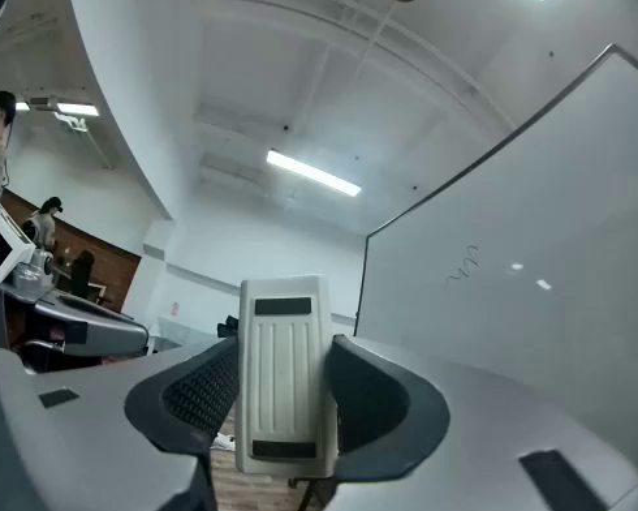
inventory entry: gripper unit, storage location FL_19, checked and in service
In this image, is the cream-white eraser located at <284, 376> over 21 cm away from the camera? -> no
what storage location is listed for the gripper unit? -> FL_19
Where along the depth axis is the point at <147, 215>, counting from the camera? Round it. -> The camera is 255 cm from the point at <147, 215>.
how far away is the cream-white eraser located at <284, 376> from the squiggle located at <470, 258>
Round it. -> That's roughly 59 cm.
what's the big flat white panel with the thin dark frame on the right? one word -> whiteboard
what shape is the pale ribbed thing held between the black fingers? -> it's a long rectangle with rounded corners.
quick check: the point at <142, 125> or the squiggle located at <470, 258> closer to cam? -> Going with the squiggle located at <470, 258>.
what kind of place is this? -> it's an indoor room with white walls and a high white ceiling, like a workspace or lab.
